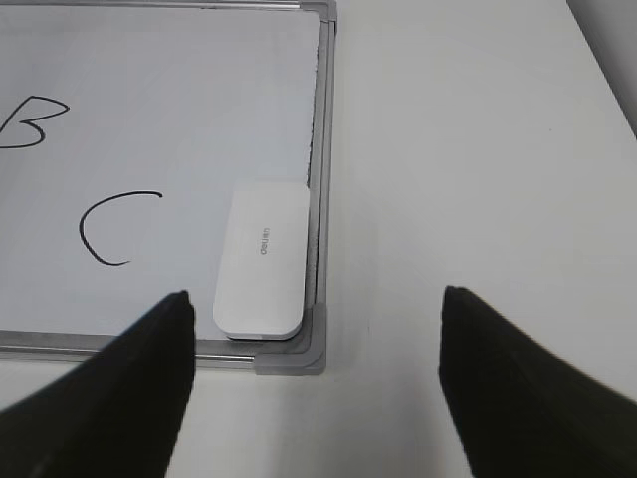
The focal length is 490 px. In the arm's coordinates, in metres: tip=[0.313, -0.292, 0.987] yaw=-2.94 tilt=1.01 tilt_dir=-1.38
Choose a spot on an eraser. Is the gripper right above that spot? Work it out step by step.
Eraser: pixel (263, 259)
Going straight down, the gripper lands at: (304, 453)
Error right in the picture ≈ -0.031 m
Error up in the picture ≈ 0.133 m
Picture right, in the arm's axes = (cos(yaw), sin(yaw)) = (cos(-2.94), sin(-2.94)) = (-0.980, -0.200)
Picture up, in the arm's axes = (-sin(yaw), cos(yaw)) = (0.200, -0.980)
Move = error right × picture right + error up × picture up = -0.031 × (-0.980, -0.200) + 0.133 × (0.200, -0.980) = (0.057, -0.124) m
Target = tip + move = (0.313, -0.292) + (0.057, -0.124) = (0.370, -0.416) m
Length of the move = √(0.057² + (-0.124)²) = 0.136 m
Lined up (within 0.02 m)? 0.136 ≥ 0.02, so no
